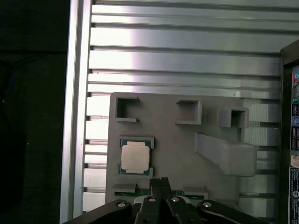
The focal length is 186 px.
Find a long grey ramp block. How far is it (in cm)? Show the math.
Pixel: (224, 152)
Endpoints: (221, 169), (227, 141)
Size in pixels = √((227 − 221)² + (169 − 141)²) = 29 px
Actual size ≈ 2.7 cm
Depth = focal length × actual size ÷ size in pixels = 186 × 2.7 ÷ 29 = 17.3 cm
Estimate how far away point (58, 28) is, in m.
1.150
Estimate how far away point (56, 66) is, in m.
1.155
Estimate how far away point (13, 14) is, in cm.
115.4
